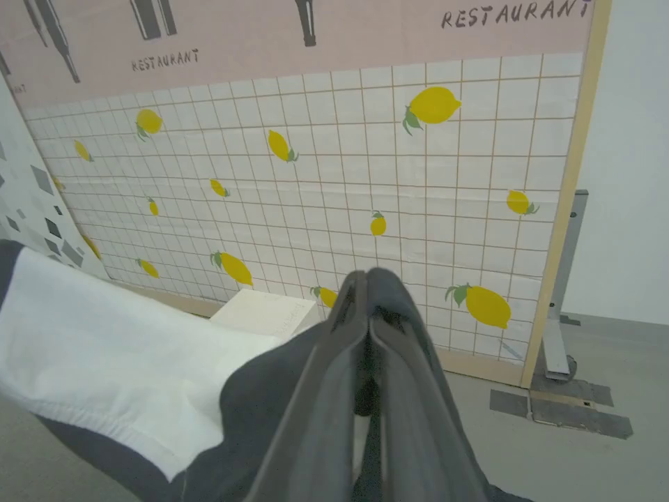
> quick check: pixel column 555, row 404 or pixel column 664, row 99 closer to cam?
Pixel column 664, row 99 is closest.
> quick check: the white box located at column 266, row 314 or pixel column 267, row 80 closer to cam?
Pixel column 267, row 80 is closest.
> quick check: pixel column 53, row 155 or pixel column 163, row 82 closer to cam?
Pixel column 163, row 82 is closest.
